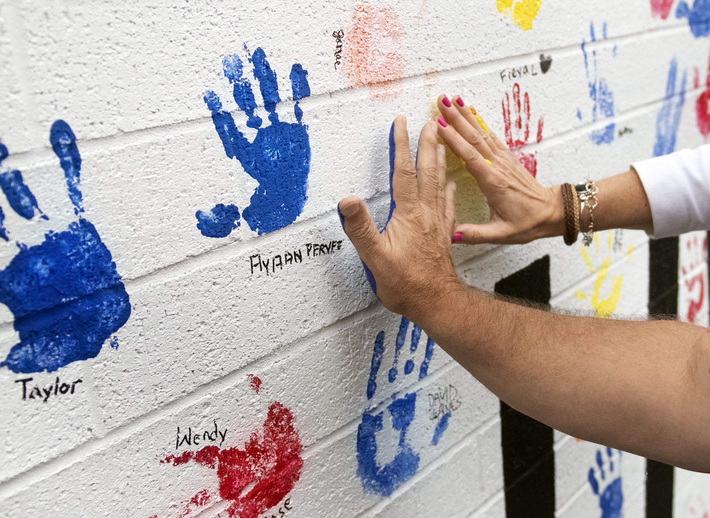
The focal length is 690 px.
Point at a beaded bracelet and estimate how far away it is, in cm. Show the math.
Location: (591, 203)
Edges: (588, 177), (589, 244)
Apparent size = sqrt((589 - 588)^2 + (244 - 177)^2) = 67 px
Actual size: about 6.1 cm
Depth = focal length * actual size / apparent size = 690 * 6.1 / 67 = 62.8 cm
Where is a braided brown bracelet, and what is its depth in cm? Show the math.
Location: (570, 213)
Edges: (569, 184), (572, 243)
Apparent size = sqrt((572 - 569)^2 + (243 - 184)^2) = 59 px
Actual size: about 5.4 cm
Depth = focal length * actual size / apparent size = 690 * 5.4 / 59 = 63.2 cm
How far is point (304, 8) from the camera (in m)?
0.496
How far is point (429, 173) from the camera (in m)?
0.533
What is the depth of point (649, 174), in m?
0.631
